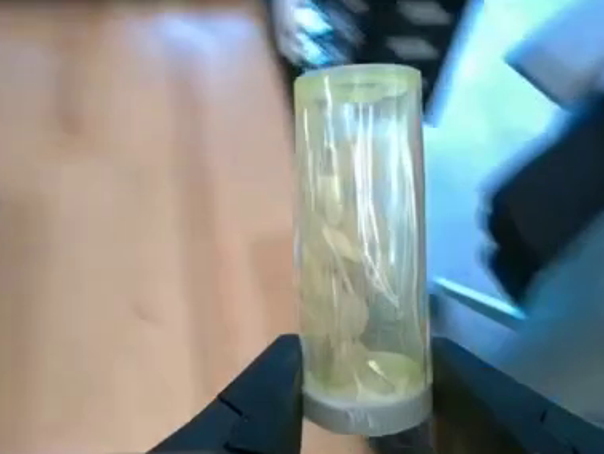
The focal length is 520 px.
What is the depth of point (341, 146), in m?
0.090
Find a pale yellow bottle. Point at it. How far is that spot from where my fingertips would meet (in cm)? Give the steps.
Where the fingertips would meet: at (370, 371), depth ≈ 11.0 cm
Pale yellow bottle: at (358, 99), depth ≈ 8.8 cm
Forward = object depth - fingertip depth = 8.8 - 11.0 = -2.2 cm
Right of the fingertips ≈ -0.4 cm
Down from the fingertips ≈ -5.0 cm
Total distance = √(forward² + right² + down²) = √((-2.2)² + (-0.4)² + (-5.0)²) = 5.5 cm
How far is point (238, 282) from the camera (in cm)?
35.5
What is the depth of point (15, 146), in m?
0.390
